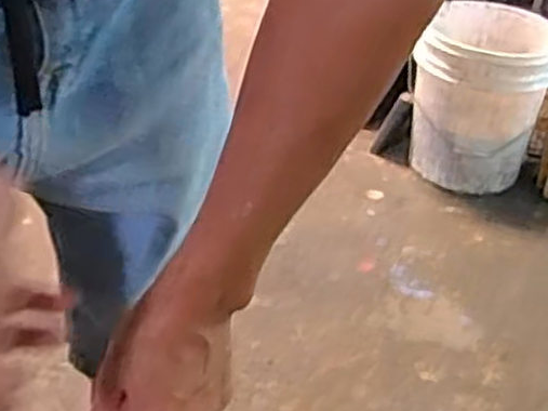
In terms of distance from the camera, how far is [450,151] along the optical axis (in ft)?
5.245

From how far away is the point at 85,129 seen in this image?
52.7 centimetres

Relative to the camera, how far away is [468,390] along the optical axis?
1235 mm

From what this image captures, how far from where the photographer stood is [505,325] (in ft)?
4.414

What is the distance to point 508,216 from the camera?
63.56 inches

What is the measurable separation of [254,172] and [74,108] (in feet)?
0.438

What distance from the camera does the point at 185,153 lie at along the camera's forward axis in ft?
1.886

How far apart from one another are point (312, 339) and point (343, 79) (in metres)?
0.967

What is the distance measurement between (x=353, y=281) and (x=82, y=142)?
3.200 feet

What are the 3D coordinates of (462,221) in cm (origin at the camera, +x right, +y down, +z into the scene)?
(38.4, 3.2, 161.1)

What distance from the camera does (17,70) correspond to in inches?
18.31

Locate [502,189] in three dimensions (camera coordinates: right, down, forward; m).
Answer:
(0.485, -0.032, 1.673)

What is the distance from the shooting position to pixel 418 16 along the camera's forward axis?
40.2cm

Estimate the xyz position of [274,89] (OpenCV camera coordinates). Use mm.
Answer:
(2, -61, 433)

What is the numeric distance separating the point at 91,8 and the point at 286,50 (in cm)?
12.8

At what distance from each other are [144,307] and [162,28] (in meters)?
0.180

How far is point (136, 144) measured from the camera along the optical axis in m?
0.552
